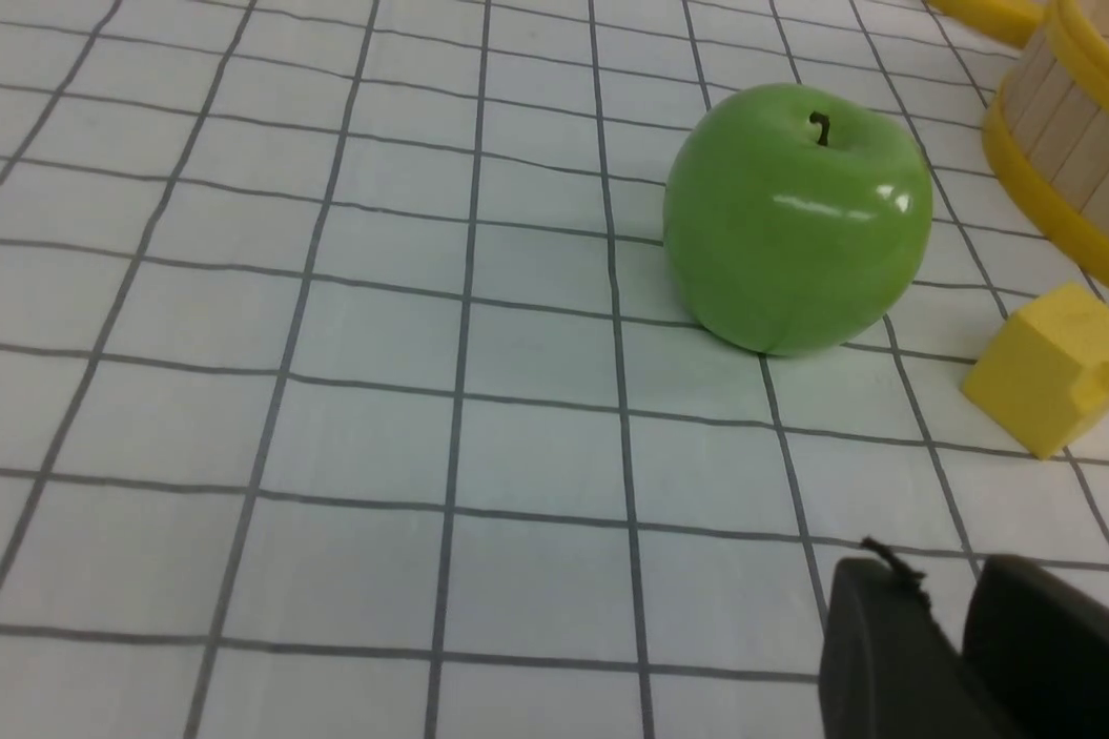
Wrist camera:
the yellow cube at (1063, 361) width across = 3.9 cm
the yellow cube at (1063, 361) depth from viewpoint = 28.0 cm
